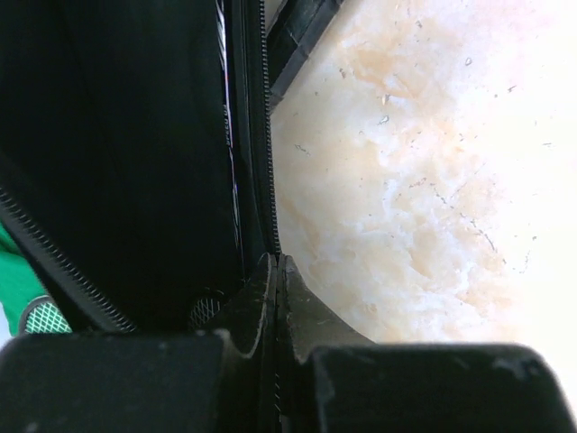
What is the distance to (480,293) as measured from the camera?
224 millimetres

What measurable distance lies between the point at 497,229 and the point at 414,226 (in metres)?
0.04

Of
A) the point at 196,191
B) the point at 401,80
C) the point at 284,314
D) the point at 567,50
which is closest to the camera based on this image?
the point at 284,314

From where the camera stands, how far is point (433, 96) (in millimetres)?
193

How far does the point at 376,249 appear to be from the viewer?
0.24 metres

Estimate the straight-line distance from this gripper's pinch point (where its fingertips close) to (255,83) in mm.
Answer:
81

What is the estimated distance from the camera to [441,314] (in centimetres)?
24.1

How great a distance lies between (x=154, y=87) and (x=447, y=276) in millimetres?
194

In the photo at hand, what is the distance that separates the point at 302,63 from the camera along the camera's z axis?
198 mm

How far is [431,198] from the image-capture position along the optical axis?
214mm

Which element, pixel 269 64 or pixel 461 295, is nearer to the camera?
pixel 269 64

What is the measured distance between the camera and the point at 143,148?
20.6cm

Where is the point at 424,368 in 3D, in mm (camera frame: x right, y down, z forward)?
(11, 13, 32)

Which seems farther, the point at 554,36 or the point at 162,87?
the point at 162,87

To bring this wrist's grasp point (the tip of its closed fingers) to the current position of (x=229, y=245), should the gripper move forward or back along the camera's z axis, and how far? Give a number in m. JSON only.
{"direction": "forward", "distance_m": 0.079}

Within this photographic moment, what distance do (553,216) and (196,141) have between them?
185 millimetres

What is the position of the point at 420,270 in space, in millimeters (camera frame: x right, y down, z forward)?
(79, 32, 235)

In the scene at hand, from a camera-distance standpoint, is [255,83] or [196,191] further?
[196,191]

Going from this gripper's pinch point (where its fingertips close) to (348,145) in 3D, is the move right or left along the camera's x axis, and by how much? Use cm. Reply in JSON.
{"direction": "right", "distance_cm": 3.8}

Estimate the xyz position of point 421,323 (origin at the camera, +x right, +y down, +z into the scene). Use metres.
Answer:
(0.084, 0.068, 0.249)

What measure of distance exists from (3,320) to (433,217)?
22.35 inches

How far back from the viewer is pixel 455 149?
19.9 cm

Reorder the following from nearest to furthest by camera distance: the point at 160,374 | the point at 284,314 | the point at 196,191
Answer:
the point at 160,374
the point at 284,314
the point at 196,191

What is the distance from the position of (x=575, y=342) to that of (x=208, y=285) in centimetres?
20.7

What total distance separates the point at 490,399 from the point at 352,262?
0.735 feet

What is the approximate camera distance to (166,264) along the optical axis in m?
0.22

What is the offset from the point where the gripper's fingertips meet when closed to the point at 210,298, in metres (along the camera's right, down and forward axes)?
(-0.044, 0.030, 0.086)
